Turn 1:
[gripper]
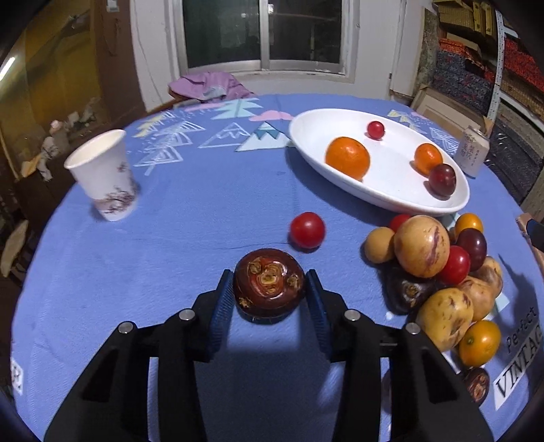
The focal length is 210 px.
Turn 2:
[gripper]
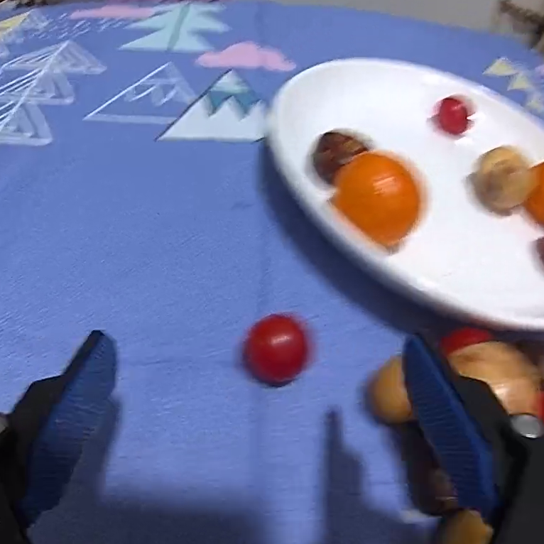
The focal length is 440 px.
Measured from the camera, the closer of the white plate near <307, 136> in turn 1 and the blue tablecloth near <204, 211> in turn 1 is the blue tablecloth.
